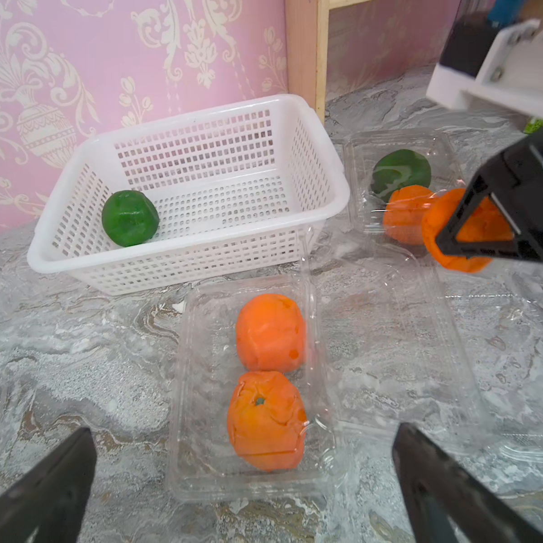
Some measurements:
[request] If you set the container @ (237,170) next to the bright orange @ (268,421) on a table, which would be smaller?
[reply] bright orange
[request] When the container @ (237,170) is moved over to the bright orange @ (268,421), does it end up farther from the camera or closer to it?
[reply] closer
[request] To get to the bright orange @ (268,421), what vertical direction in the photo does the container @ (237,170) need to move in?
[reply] down
